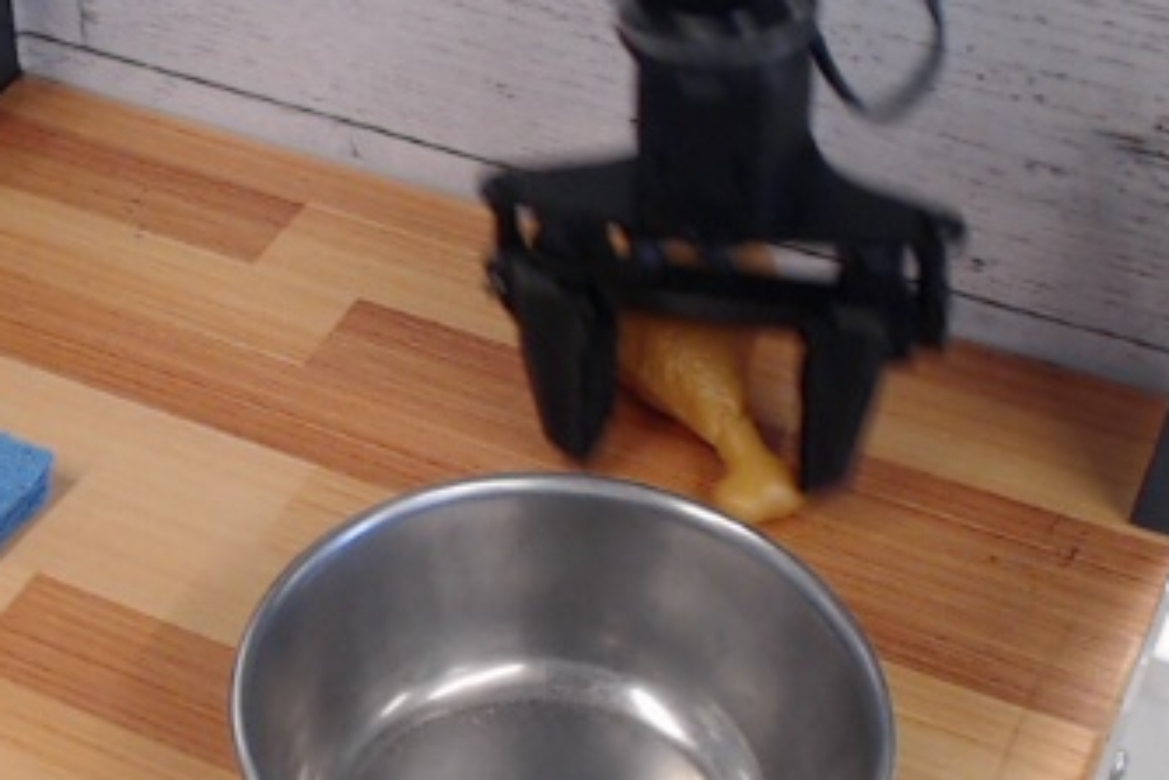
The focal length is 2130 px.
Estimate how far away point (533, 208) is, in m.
0.461
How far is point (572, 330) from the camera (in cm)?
47.0
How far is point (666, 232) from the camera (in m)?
0.447
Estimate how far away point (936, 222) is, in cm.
43.8
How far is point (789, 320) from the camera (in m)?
0.458
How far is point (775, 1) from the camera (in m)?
0.409
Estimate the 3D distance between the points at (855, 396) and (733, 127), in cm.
6.6
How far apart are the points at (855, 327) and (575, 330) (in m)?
0.061
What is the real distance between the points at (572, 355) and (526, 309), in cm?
1.5
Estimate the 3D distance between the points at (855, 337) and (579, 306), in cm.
5.9
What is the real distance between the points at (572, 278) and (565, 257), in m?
0.005
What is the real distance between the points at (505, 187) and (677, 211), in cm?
4.2
